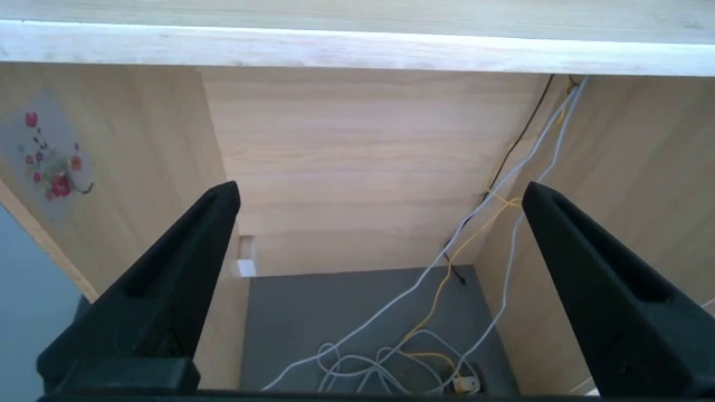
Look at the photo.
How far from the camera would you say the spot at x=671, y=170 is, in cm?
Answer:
55.9 centimetres.
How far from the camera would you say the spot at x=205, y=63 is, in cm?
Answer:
18.0 centimetres.
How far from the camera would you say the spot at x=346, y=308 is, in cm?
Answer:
107.6 centimetres.
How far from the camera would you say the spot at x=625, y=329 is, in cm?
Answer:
8.3 centimetres.
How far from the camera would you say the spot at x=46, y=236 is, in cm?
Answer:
25.4 centimetres.
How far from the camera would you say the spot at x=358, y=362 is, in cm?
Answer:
99.4 centimetres.
